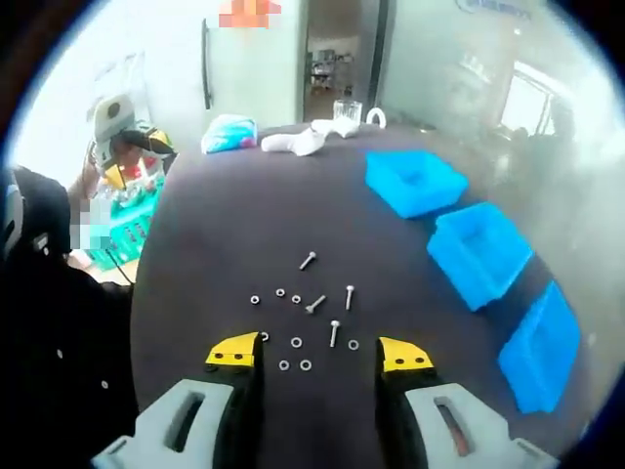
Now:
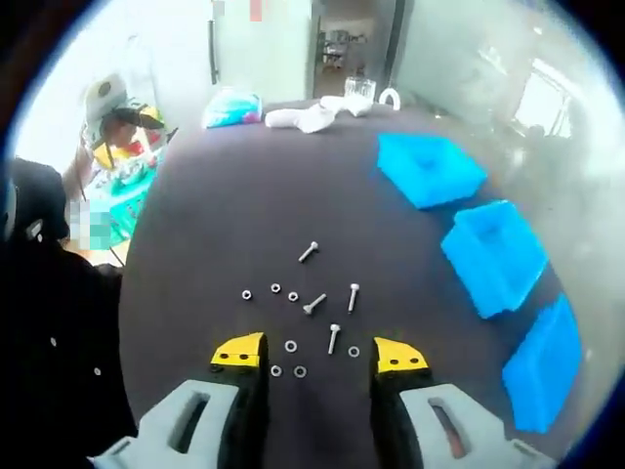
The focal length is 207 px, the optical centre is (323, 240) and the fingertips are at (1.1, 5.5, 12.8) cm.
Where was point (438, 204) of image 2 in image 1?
[424, 213]
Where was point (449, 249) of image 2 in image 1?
[434, 250]
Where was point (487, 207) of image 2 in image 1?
[468, 210]
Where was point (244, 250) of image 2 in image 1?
[249, 261]
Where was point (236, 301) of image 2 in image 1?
[245, 306]
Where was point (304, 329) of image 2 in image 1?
[307, 326]
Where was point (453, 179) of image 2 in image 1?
[436, 189]
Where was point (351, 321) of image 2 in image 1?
[349, 317]
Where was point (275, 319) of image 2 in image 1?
[282, 318]
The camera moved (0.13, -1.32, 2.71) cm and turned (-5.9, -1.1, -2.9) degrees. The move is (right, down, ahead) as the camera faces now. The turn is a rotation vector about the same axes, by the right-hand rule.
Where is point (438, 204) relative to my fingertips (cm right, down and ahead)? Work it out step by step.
Same point in image 1: (424, 213)
Lens distortion: too large to triangulate
Estimated depth ≈ 26.5 cm
Right of the camera ≈ 16.7 cm
Down from the camera ≈ -5.2 cm
From the fingertips = (right, down, depth) - fingertips = (16.7, -5.2, 26.5) - (1.1, 5.5, 12.8) = (15.6, -10.7, 13.7) cm
Would closing now pinch that exact spot? no
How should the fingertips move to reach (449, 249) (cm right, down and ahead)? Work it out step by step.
Same point in image 1: (434, 250)
Lens distortion: too large to triangulate
Estimated depth ≈ 20.9 cm
Right of the camera ≈ 14.6 cm
Down from the camera ≈ 1.0 cm
From the fingertips = (right, down, depth) - fingertips = (14.6, 1.0, 20.9) - (1.1, 5.5, 12.8) = (13.5, -4.5, 8.1) cm
Would closing now pinch that exact spot? no
